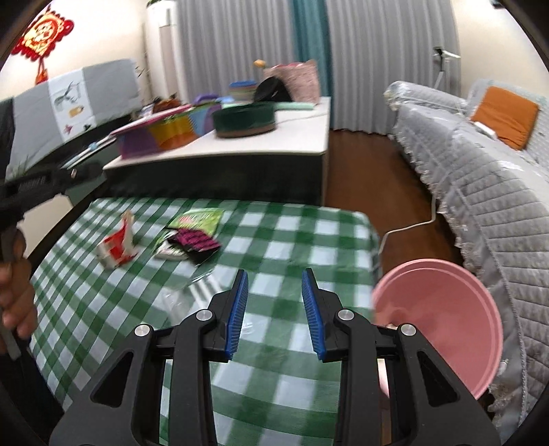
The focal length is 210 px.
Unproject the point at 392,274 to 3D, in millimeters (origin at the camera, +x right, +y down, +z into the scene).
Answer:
(172, 72, 266)

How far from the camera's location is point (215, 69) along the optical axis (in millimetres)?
1719

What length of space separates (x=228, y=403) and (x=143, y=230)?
335mm

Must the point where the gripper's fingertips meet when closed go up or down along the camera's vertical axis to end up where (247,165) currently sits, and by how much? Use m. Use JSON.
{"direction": "up", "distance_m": 0.135}

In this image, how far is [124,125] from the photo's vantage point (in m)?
1.267

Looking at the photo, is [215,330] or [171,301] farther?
[171,301]

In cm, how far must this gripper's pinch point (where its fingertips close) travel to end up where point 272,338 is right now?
9.5

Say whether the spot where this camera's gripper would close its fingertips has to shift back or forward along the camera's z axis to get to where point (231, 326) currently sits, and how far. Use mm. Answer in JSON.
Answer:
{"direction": "back", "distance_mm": 55}

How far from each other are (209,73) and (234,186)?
217.8 cm

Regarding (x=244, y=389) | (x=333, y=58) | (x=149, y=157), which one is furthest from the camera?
(x=333, y=58)

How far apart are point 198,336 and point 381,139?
2.113m

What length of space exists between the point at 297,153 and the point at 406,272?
25.2 centimetres

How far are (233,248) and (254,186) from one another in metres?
0.121

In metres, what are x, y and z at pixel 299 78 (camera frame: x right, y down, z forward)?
(0.096, -0.568, 0.671)

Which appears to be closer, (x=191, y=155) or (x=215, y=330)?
(x=215, y=330)

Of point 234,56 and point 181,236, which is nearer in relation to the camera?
point 181,236

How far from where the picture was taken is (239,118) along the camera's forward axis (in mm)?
369

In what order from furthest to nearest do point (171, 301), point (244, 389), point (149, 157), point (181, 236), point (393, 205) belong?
point (393, 205) → point (149, 157) → point (181, 236) → point (171, 301) → point (244, 389)

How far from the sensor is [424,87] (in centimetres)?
103.3

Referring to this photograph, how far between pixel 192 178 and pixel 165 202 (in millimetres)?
95

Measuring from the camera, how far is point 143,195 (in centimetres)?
44.5

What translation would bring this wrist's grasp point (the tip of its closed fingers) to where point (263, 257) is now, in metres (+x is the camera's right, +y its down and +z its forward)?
(-0.016, 0.006, 0.146)

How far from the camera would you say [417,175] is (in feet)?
3.592

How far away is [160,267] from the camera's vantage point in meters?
0.273

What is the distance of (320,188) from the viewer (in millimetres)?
336

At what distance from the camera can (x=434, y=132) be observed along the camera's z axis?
693 mm

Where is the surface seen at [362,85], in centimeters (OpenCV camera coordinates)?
(83.2, -132.6, 154.7)
